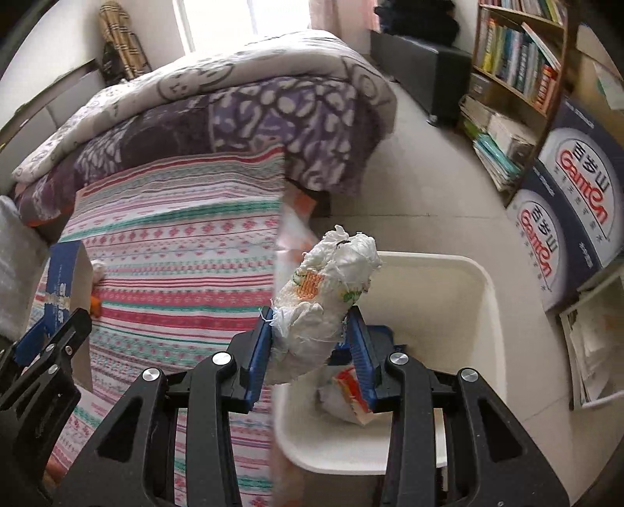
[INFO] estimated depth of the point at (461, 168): 73 cm
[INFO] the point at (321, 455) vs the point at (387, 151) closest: The point at (321, 455)
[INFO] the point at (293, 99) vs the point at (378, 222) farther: The point at (378, 222)
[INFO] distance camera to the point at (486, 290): 22 cm
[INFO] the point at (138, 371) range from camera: 20 cm
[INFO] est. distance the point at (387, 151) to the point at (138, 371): 92 cm
